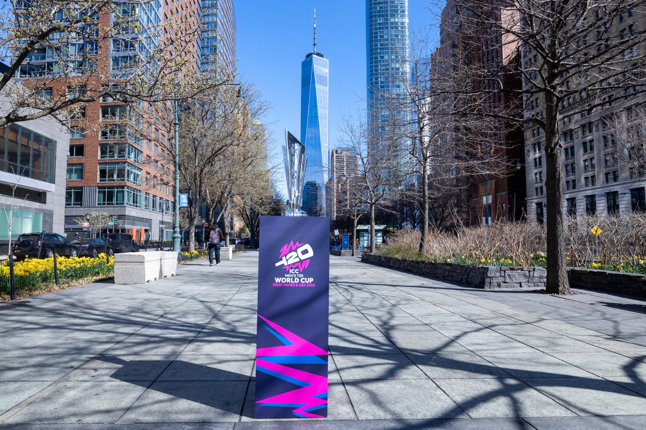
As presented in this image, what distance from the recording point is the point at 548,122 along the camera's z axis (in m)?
11.4

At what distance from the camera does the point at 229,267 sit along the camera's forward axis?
20859 mm

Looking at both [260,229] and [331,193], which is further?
[331,193]

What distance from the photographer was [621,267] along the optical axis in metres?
12.5

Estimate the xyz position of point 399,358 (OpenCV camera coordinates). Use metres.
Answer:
(0.92, 1.73, 5.21)

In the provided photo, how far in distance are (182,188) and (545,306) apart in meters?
34.4

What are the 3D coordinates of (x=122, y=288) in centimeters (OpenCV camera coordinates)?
(-546, 202, 1178)

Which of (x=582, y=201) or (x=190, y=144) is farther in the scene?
(x=582, y=201)

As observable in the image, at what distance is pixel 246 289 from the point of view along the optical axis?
1193 centimetres

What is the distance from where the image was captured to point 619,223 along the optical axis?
14.5 meters

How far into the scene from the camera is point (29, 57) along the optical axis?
1615 inches

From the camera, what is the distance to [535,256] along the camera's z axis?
50.8 ft

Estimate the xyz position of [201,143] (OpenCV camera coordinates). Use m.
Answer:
(-7.81, -4.62, 27.83)

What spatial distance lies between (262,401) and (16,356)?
3583 millimetres

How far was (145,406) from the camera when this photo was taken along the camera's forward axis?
3664 millimetres

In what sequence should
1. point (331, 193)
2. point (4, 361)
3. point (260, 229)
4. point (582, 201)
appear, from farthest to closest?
point (582, 201), point (331, 193), point (4, 361), point (260, 229)

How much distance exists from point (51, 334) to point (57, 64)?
7.50 meters

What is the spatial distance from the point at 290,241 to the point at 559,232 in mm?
9706

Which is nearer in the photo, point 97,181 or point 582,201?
point 97,181

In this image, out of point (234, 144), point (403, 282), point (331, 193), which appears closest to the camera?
point (403, 282)

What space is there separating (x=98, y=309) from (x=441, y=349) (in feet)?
21.3

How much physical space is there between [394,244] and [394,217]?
146 ft

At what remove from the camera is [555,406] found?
12.3ft
